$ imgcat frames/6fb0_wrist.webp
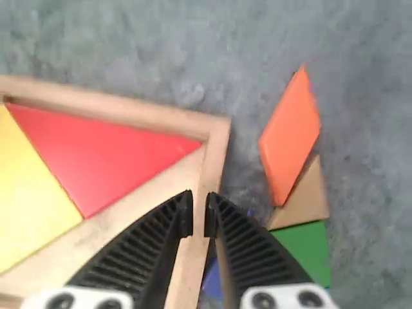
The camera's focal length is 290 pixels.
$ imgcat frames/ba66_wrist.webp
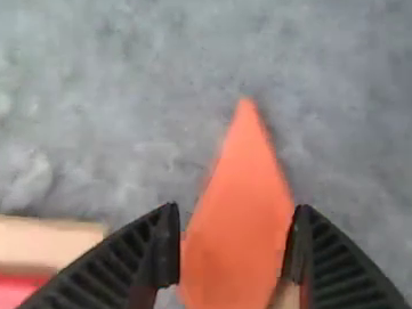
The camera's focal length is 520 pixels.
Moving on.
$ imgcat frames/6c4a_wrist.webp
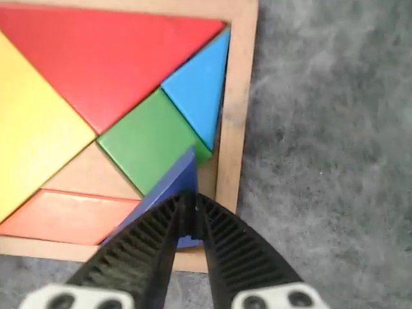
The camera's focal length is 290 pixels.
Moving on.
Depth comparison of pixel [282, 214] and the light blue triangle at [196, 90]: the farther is pixel [282, 214].
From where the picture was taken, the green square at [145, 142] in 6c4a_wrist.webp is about 124 mm away.
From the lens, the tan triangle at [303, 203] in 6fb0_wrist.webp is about 158 mm away.
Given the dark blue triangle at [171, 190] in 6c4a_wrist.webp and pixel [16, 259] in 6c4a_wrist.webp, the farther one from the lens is pixel [16, 259] in 6c4a_wrist.webp.
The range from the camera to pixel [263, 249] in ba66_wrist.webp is 137 mm.
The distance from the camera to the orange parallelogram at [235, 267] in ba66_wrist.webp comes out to 136 mm.
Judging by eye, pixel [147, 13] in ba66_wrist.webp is 142 mm from the camera.
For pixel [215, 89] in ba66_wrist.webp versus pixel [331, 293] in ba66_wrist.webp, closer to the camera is pixel [331, 293] in ba66_wrist.webp.
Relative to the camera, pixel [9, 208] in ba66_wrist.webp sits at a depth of 140 mm.
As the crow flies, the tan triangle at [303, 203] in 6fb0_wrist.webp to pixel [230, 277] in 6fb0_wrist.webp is 89 mm.
